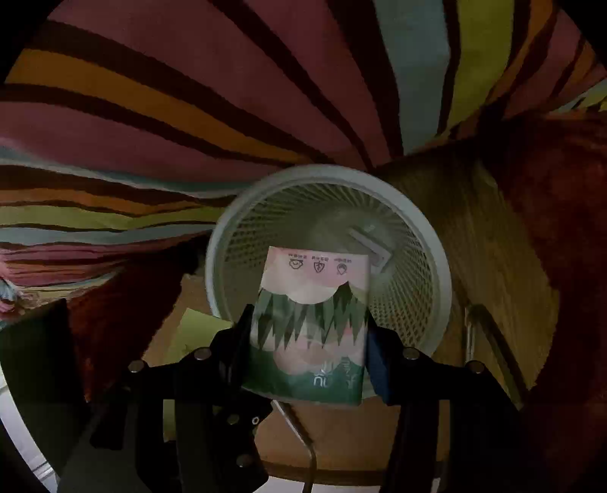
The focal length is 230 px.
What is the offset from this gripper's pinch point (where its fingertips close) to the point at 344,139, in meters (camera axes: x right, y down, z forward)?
(0.027, -0.118, 0.028)

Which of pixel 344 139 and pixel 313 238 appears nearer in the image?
pixel 344 139

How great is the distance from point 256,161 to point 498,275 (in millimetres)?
463

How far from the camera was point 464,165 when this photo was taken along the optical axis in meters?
0.333

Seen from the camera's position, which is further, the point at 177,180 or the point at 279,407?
the point at 279,407

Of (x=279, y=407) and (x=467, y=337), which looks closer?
(x=467, y=337)

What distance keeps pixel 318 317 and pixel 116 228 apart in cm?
19.7

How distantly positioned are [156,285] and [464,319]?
0.581 m

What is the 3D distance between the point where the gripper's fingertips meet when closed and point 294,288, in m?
0.032

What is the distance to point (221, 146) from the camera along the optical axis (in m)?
0.117

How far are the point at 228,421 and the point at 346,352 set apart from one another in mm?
64

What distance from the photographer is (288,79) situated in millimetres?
80

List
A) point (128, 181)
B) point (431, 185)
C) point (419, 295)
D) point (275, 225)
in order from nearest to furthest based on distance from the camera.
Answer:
point (128, 181) < point (419, 295) < point (275, 225) < point (431, 185)

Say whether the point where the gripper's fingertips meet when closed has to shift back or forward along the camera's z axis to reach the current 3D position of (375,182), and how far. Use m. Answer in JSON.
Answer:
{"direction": "forward", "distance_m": 0.049}

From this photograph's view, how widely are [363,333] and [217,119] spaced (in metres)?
0.120

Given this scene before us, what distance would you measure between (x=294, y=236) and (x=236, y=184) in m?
0.206

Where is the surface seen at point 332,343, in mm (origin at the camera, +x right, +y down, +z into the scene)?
(11, 40, 93)

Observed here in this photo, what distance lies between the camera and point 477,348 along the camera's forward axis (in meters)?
0.368

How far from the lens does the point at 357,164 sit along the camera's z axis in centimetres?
22.2

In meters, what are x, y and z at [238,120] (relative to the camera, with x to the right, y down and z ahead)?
(-0.034, -0.064, 0.100)

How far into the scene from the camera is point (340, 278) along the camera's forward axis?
10.7 cm

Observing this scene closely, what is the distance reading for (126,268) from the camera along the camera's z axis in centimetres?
28.4

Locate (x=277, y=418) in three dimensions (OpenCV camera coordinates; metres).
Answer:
(-0.091, 0.519, 0.574)

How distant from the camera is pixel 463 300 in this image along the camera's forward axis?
1.217 ft

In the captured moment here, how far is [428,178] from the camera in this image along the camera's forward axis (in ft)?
1.185

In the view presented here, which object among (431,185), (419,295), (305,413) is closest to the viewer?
(419,295)

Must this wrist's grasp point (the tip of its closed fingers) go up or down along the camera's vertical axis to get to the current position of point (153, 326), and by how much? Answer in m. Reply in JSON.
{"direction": "down", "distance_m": 0.094}
